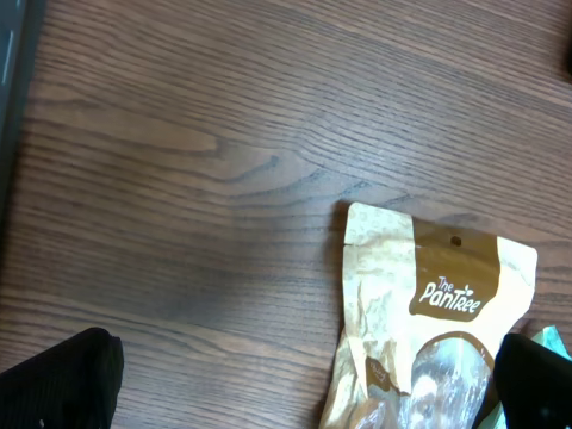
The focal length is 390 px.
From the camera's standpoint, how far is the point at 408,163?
0.26 metres

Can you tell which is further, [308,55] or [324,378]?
[324,378]

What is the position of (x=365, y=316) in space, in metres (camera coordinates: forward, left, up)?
(0.227, -0.047, -0.060)

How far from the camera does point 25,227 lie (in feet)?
0.79

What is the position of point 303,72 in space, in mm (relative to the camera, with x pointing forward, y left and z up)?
(246, -11, 91)

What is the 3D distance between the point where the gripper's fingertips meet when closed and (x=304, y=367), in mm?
187

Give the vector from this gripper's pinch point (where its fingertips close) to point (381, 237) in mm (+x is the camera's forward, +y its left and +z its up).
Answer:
(140, -55, 20)

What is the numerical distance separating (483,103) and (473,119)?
0.52 inches

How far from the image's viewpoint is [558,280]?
28.0 centimetres

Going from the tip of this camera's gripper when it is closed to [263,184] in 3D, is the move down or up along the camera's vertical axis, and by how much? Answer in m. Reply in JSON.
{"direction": "up", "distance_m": 0.054}

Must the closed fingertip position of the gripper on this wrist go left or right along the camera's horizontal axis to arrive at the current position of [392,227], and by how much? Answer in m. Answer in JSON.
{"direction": "right", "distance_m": 0.064}

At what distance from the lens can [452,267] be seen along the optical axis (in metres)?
0.24

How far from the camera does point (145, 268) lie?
25.0 cm

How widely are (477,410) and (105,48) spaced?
339mm

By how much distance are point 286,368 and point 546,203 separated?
22.2 cm

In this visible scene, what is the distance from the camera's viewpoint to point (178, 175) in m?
0.25

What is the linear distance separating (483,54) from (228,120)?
7.01 inches

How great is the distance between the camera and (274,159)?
25.1 cm

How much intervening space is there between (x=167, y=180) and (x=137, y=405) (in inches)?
5.93

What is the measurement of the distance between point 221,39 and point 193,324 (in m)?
0.18

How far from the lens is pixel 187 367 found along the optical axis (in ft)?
0.85

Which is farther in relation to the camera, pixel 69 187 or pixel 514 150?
pixel 514 150

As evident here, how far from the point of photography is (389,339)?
0.22 meters

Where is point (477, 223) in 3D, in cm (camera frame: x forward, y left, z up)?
(26.9, -13.6, -0.6)
